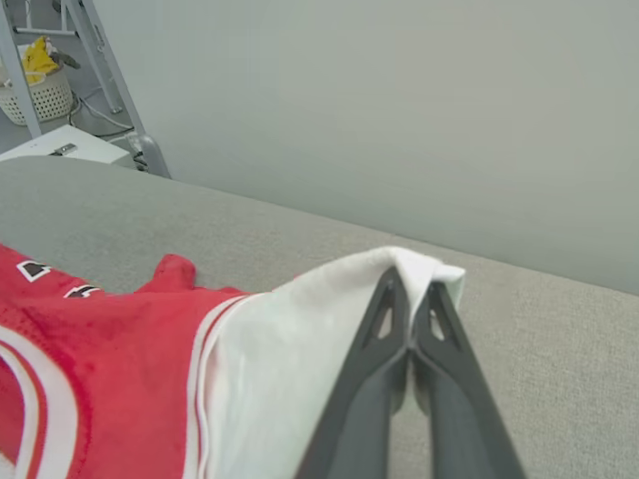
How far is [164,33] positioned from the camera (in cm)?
76.0

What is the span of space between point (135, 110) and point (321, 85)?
452 mm

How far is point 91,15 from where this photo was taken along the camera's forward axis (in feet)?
2.66

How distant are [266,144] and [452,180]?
33.6cm

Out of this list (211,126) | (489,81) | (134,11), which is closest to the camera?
(489,81)

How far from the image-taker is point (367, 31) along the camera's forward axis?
0.57 m

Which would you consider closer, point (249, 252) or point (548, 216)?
point (249, 252)

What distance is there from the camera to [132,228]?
1.792ft

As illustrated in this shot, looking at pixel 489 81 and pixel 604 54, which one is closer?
pixel 604 54

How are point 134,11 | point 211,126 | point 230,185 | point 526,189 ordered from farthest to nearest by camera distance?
point 230,185, point 211,126, point 134,11, point 526,189

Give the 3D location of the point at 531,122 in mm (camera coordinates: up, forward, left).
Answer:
(147, 524, -263)

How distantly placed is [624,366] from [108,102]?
1.69 meters

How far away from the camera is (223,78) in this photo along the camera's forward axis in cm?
75.6

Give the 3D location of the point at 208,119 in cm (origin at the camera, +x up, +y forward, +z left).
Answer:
(21.4, 84.2, 19.4)

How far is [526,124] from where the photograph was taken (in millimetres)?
530

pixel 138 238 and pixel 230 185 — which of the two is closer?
pixel 138 238

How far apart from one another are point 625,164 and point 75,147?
1.13 metres

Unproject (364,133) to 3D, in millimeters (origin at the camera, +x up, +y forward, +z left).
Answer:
(160, 673, -69)

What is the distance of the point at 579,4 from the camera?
420mm

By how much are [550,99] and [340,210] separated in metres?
0.41

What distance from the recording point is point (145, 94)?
2.921 ft

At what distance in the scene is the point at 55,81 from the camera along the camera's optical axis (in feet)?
5.14

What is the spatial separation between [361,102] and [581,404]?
476 millimetres
